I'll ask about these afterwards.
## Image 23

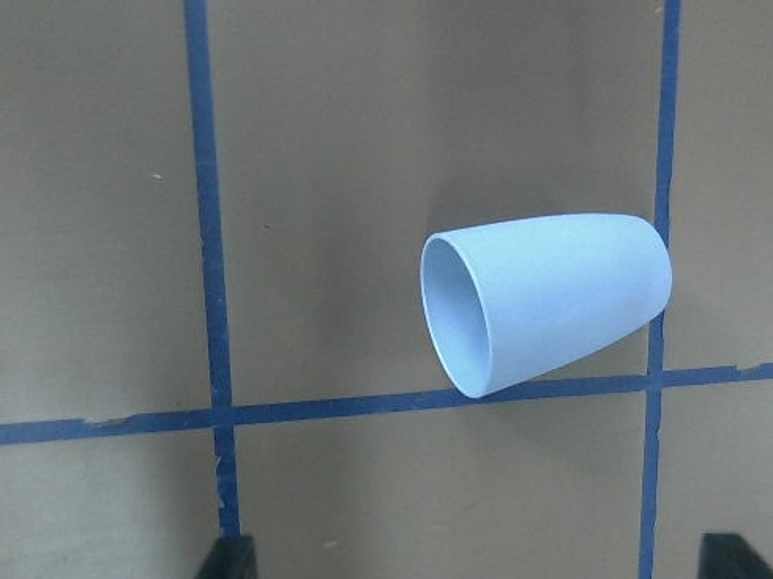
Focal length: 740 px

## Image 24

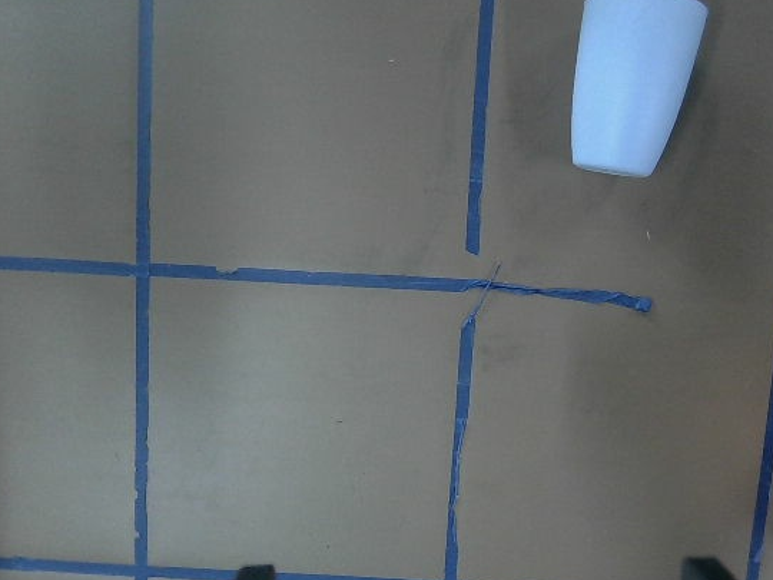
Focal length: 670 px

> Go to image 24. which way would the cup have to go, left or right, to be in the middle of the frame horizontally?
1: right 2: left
2: left
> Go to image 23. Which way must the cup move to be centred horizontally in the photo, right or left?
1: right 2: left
2: left
